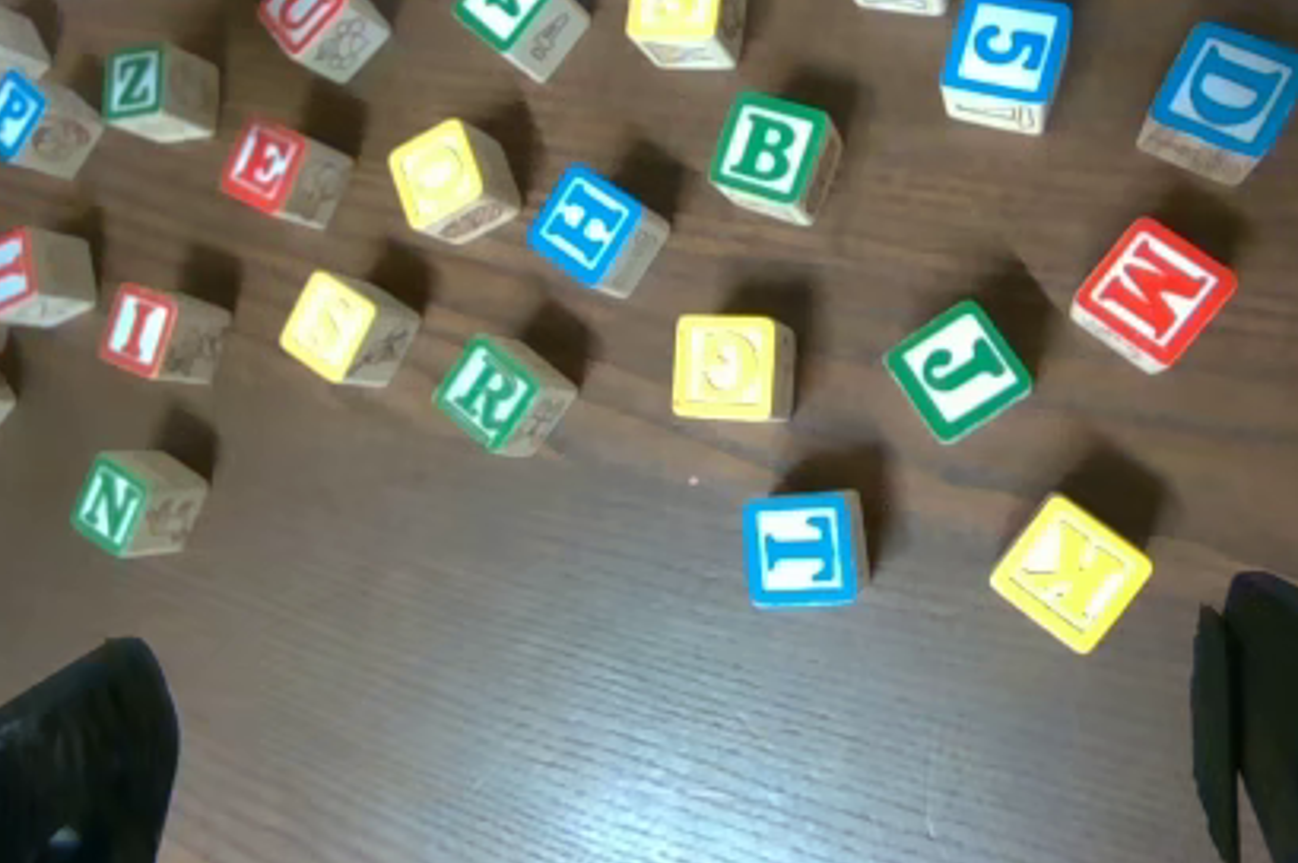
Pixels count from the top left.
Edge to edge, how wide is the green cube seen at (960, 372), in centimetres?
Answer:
Probably around 2.9 cm.
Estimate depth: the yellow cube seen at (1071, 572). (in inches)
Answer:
The depth is 10.5 in.
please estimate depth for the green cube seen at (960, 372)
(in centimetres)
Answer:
Roughly 28.2 cm.
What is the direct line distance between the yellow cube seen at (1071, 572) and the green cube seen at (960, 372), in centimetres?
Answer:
~5.9 cm
